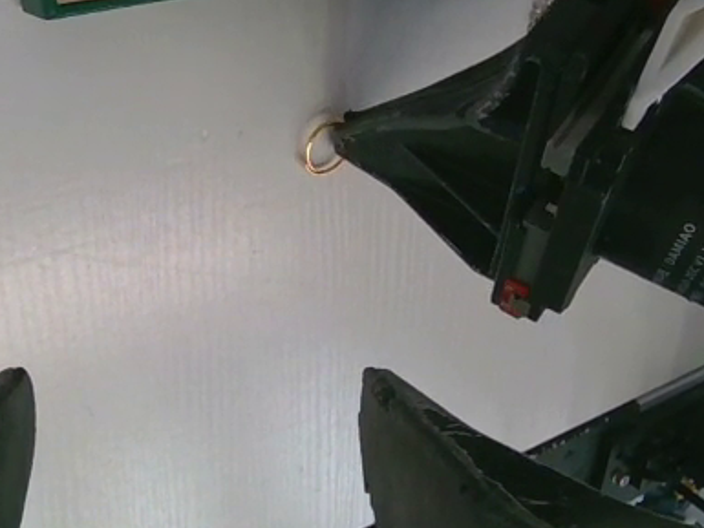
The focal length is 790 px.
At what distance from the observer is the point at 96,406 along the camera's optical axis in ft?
0.945

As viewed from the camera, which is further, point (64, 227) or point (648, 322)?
point (648, 322)

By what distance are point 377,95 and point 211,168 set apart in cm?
7.7

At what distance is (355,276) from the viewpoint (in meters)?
0.349

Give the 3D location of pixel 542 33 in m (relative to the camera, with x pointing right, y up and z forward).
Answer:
(0.046, 0.058, 0.211)

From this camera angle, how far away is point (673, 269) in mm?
227

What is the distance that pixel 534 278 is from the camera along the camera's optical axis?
24.9 cm

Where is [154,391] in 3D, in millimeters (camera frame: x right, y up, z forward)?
(-79, -51, 303)

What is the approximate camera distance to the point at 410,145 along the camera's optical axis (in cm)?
27.9

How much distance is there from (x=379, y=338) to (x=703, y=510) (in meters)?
0.337

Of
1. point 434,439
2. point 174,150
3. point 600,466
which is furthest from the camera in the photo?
point 600,466

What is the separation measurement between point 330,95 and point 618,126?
12.2cm

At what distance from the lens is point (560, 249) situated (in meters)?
0.233

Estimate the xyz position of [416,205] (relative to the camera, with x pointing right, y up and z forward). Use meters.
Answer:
(0.021, 0.021, 0.294)

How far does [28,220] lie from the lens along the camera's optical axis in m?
0.244

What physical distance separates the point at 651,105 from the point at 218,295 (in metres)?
0.164

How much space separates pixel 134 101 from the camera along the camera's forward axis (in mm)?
253

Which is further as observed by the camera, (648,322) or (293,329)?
(648,322)

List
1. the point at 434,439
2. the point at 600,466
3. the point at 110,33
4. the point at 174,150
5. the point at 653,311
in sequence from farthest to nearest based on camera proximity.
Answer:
the point at 600,466 > the point at 653,311 > the point at 174,150 > the point at 110,33 > the point at 434,439

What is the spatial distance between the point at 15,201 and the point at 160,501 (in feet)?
0.505

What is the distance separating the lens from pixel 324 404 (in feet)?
1.209

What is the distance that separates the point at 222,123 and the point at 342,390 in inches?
5.92

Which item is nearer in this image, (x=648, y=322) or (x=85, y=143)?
(x=85, y=143)
